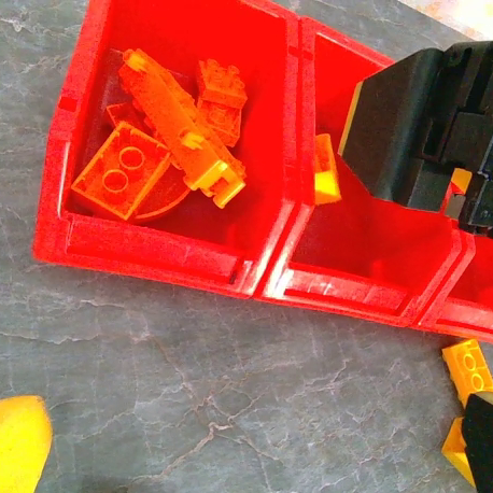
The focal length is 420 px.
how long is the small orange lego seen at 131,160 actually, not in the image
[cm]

Roughly 5.1 centimeters.

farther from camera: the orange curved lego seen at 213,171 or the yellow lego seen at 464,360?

The yellow lego.

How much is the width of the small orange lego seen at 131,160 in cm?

Roughly 3.4 centimeters.

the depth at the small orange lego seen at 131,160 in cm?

Roughly 22.9 centimeters.

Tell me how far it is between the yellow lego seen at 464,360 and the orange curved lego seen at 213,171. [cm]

Roughly 25.1 centimeters.

